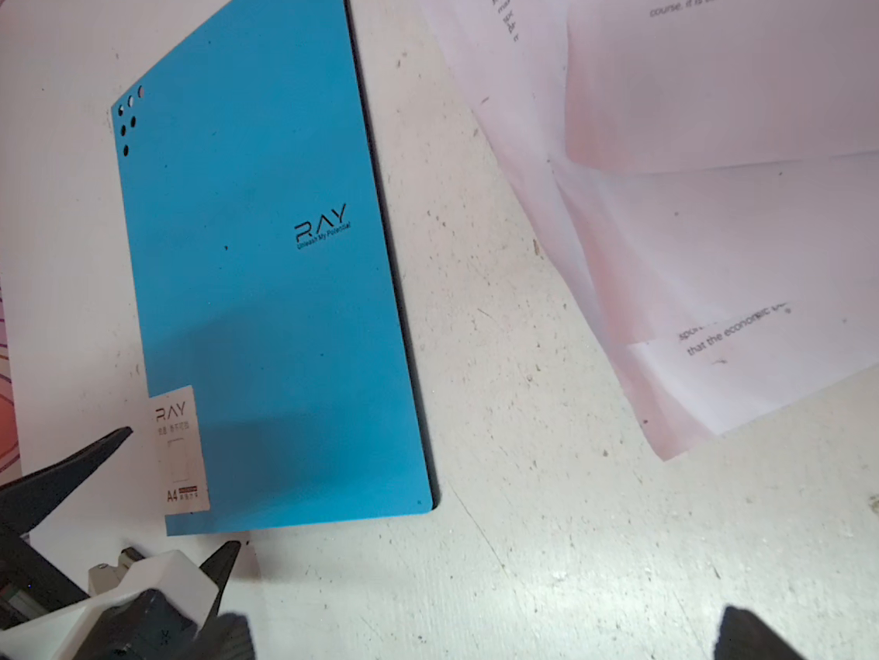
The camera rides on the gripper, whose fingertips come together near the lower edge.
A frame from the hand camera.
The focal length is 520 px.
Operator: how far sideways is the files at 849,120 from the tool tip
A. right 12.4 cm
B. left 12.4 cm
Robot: A
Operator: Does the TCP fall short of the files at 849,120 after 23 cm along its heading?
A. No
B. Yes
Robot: A
